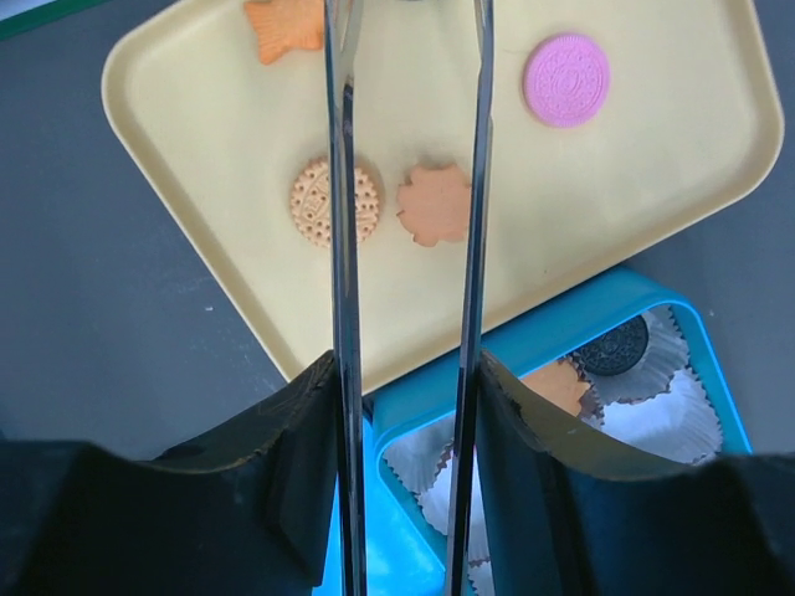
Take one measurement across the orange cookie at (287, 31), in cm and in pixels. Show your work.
Real span: about 3.3 cm
Edge pixels: (256, 33), (323, 29)
Apparent span = sqrt((323 - 256)^2 + (33 - 29)^2) = 67 px
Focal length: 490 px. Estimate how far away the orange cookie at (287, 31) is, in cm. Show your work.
Depth = focal length * real span / apparent span = 490 * 3.3 / 67 = 24.1 cm
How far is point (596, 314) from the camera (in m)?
0.250
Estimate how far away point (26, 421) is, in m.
0.299
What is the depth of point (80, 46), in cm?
23.8
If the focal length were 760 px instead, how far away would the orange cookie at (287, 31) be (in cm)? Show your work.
Depth = focal length * real span / apparent span = 760 * 3.3 / 67 = 37.4 cm
